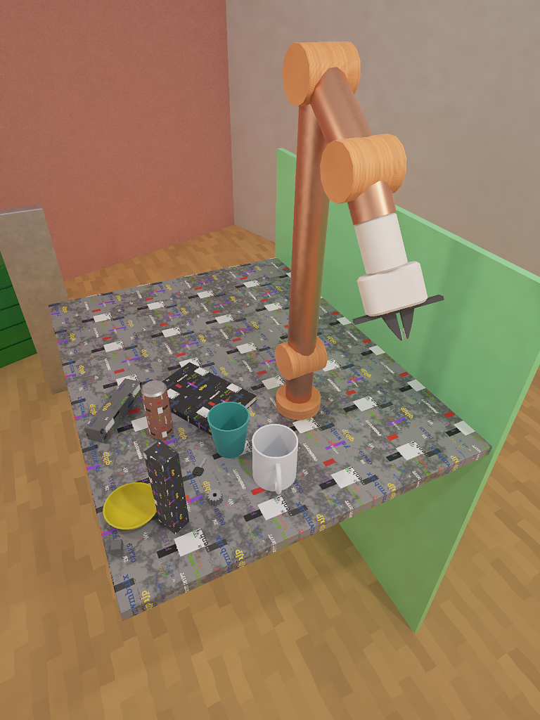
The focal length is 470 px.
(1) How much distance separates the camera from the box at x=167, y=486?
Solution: Looks like 31.0 in.
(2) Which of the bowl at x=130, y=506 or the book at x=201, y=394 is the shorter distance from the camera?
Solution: The bowl is in front.
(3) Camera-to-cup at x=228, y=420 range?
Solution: It's roughly 40.8 in from the lens.
